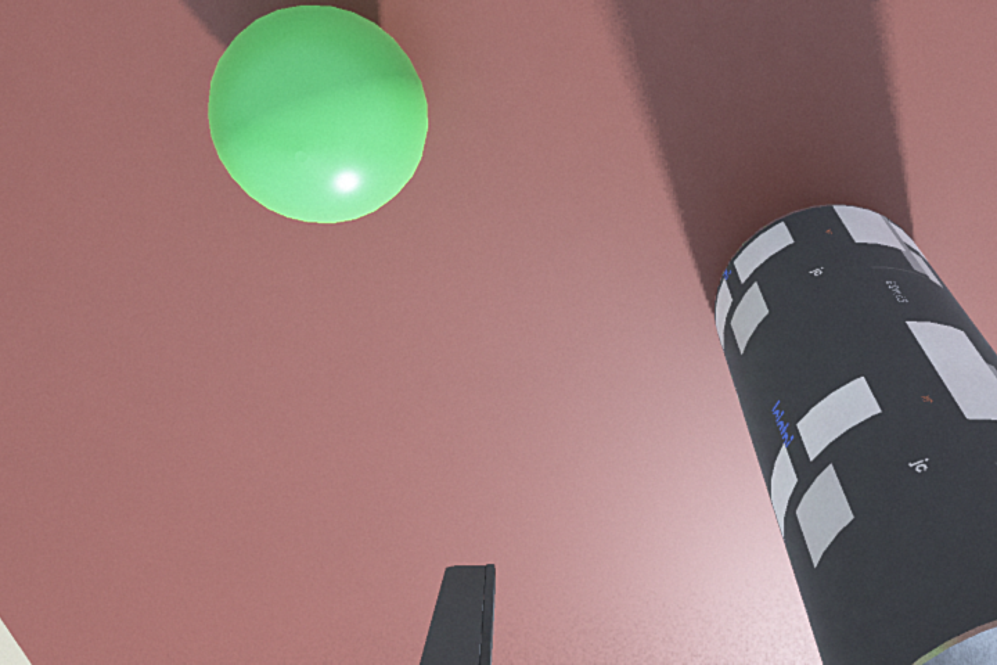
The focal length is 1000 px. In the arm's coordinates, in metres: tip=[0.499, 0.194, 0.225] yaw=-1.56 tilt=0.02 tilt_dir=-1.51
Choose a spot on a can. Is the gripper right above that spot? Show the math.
Can: at (907, 455)
Going straight down, the gripper lands at: (646, 166)
Error right in the picture ≈ 0.033 m
Error up in the picture ≈ -0.011 m
Picture right, in the arm's axes = (cos(yaw), sin(yaw)) = (cos(-1.56), sin(-1.56)) = (0.011, -1.000)
Picture up, in the arm's axes = (-sin(yaw), cos(yaw)) = (1.000, 0.011)
Move = error right × picture right + error up × picture up = 0.033 × (0.011, -1.000) + (-0.011) × (1.000, 0.011) = (-0.011, -0.033) m
Goal = tip + move = (0.499, 0.194) + (-0.011, -0.033) = (0.488, 0.161) m
Length of the move = √((-0.011)² + (-0.033)²) = 0.035 m
Lined up (within 0.02 m)? 0.035 ≥ 0.02, so no
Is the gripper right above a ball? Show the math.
Ball: at (317, 114)
Going straight down, the gripper lands at: (646, 166)
Error right in the picture ≈ -0.067 m
Error up in the picture ≈ 0.026 m
Picture right, in the arm's axes = (cos(yaw), sin(yaw)) = (cos(-1.56), sin(-1.56)) = (0.011, -1.000)
Picture up, in the arm's axes = (-sin(yaw), cos(yaw)) = (1.000, 0.011)
Move = error right × picture right + error up × picture up = -0.067 × (0.011, -1.000) + 0.026 × (1.000, 0.011) = (0.025, 0.067) m
Goal = tip + move = (0.499, 0.194) + (0.025, 0.067) = (0.524, 0.261) m
Length of the move = √(0.025² + 0.067²) = 0.072 m
Lined up (within 0.02 m)? 0.072 ≥ 0.02, so no
